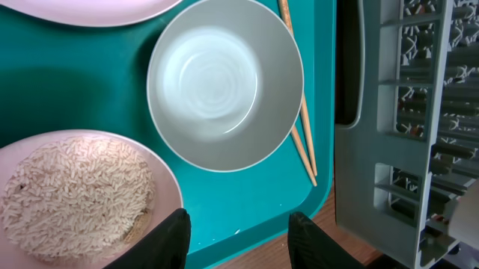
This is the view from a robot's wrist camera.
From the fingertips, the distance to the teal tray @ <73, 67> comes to 15.2 centimeters.
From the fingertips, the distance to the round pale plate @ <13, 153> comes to 13.3 centimeters.
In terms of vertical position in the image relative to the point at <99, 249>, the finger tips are further up.
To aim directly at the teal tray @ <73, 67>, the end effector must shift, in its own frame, up.
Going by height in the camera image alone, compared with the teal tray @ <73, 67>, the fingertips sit lower.
